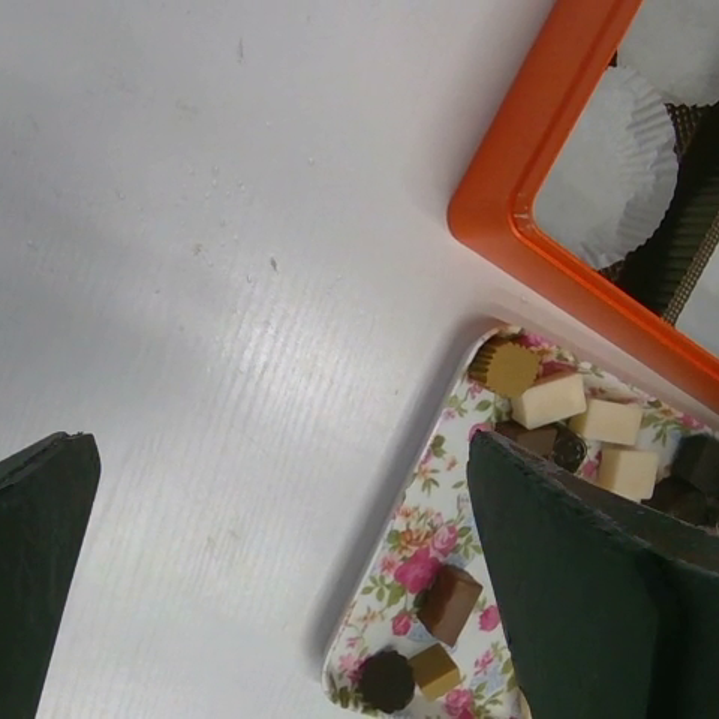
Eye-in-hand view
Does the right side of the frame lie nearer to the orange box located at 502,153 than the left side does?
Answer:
Yes.
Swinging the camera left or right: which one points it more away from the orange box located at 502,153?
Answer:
Left.
